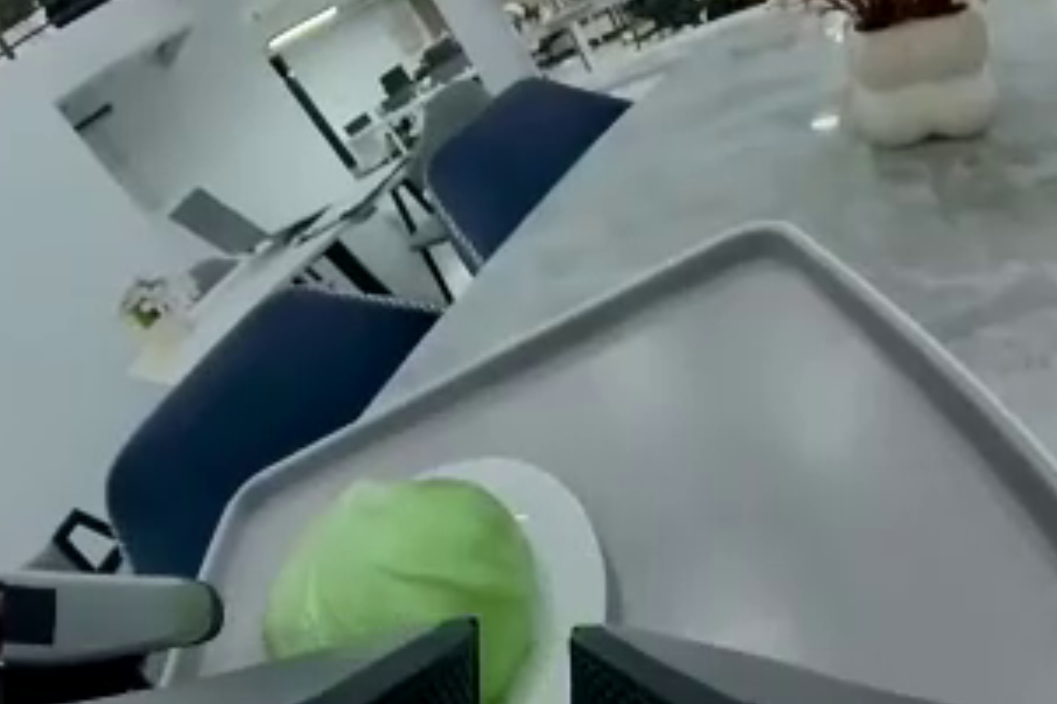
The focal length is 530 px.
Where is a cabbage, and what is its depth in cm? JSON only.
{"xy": [404, 558], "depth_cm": 14.9}
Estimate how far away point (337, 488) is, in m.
0.307
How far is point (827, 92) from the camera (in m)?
0.388
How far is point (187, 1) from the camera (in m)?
3.398
